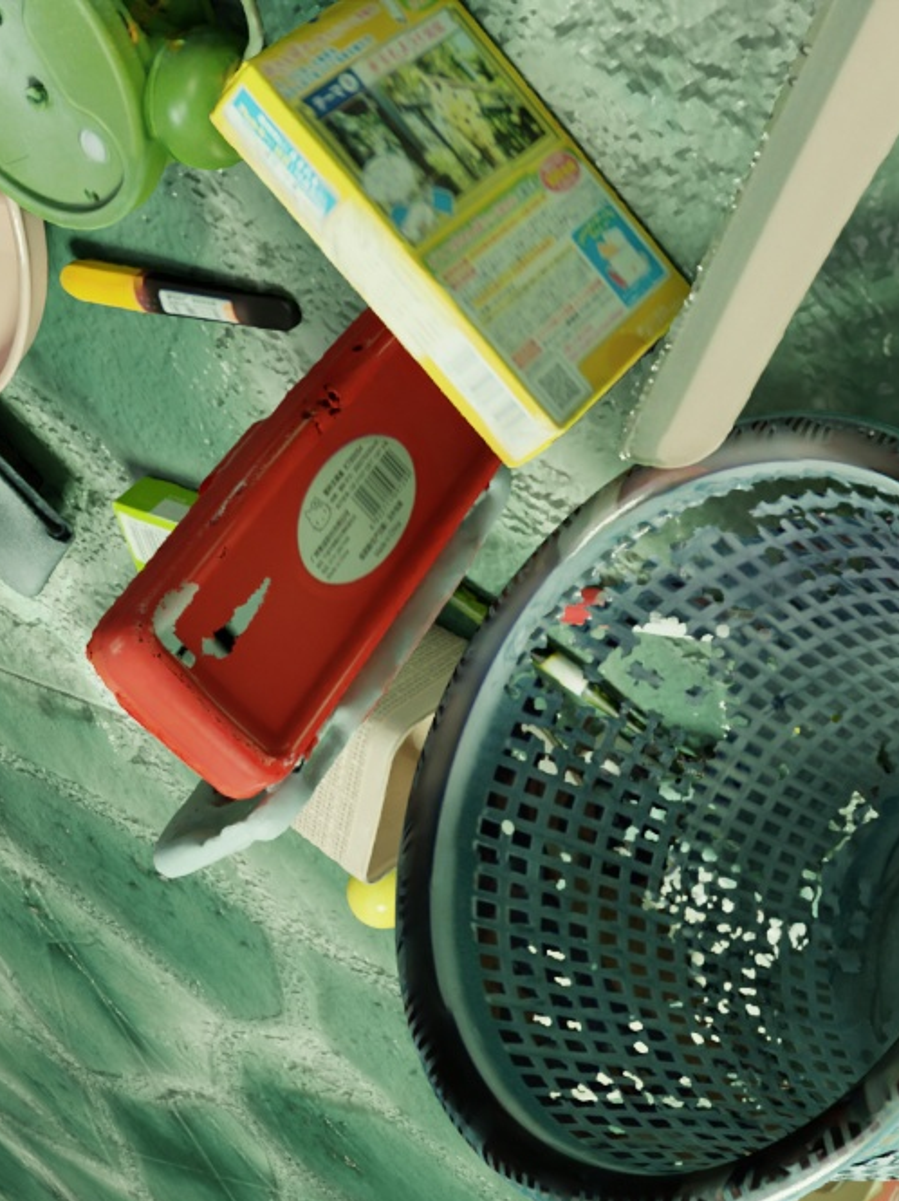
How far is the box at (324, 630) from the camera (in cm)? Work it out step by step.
Edge pixels: (475, 429), (152, 864)
Real size across the view ≈ 19.2 cm
Size in the image = √((475 - 152)² + (864 - 429)²) = 542 px
Focal length ≈ 1660 px
Distance from the camera = focal length · real size / size in the image = 1660 · 19.2 / 542 = 58.8 cm
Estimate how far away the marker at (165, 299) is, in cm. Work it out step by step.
Edge pixels: (60, 275), (302, 317)
Real size across the view ≈ 10.1 cm
Size in the image = √((302 - 60)² + (317 - 275)²) = 246 px
Distance from the camera = focal length · real size / size in the image = 1660 · 10.1 / 246 = 68.2 cm
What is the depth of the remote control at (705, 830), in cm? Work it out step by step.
Edge pixels: (561, 856), (821, 856)
Real size across the view ≈ 11.3 cm
Size in the image = 821 - 561 = 260 px
Distance from the camera = focal length · real size / size in the image = 1660 · 11.3 / 260 = 72.1 cm
